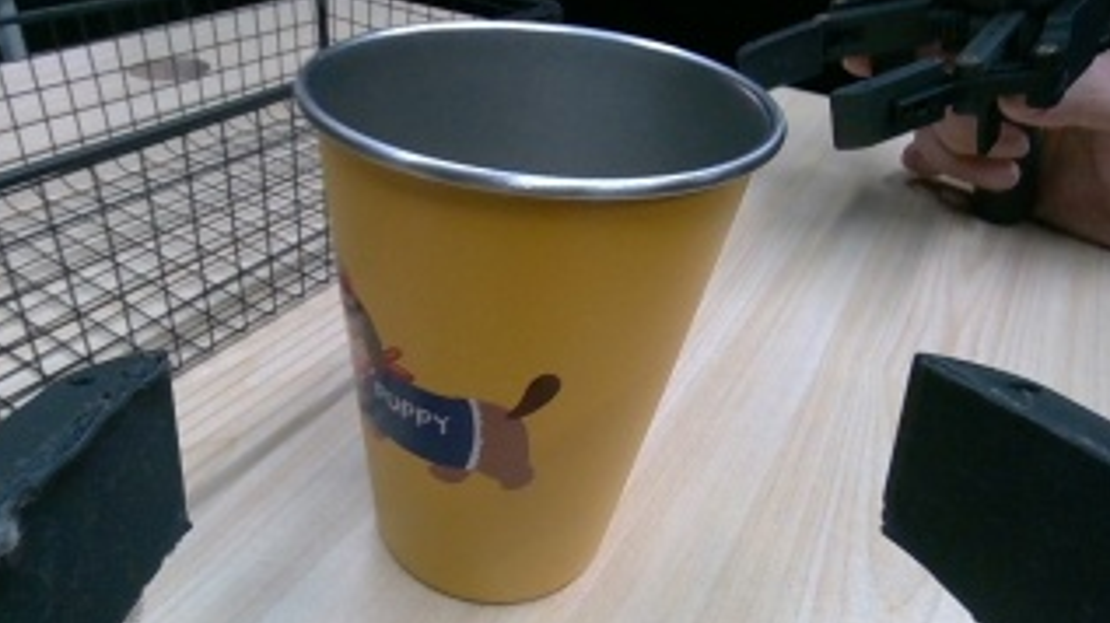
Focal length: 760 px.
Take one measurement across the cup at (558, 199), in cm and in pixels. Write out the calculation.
Real size ≈ 10.9 cm
Opposite edges: (527, 26), (615, 508)
Size in pixels = √((615 − 527)² + (508 − 26)²) = 490 px
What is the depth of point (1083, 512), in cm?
6.8
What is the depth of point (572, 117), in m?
0.174
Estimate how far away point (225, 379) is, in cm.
23.7
